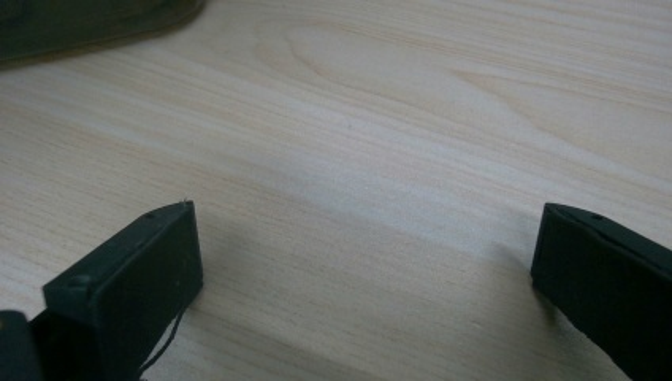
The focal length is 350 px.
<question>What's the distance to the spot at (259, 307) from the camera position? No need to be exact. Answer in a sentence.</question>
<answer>The camera sees the spot at (259, 307) at a depth of 9 centimetres.</answer>
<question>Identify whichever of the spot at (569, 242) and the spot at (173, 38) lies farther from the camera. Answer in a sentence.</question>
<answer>Of the spot at (569, 242) and the spot at (173, 38), the one sitting further away is the spot at (173, 38).</answer>
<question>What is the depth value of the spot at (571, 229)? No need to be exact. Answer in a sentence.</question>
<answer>The spot at (571, 229) lies at roughly 7 centimetres from the camera.</answer>
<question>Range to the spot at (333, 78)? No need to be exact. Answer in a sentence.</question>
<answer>The scene depth at the spot at (333, 78) is 13 centimetres.</answer>
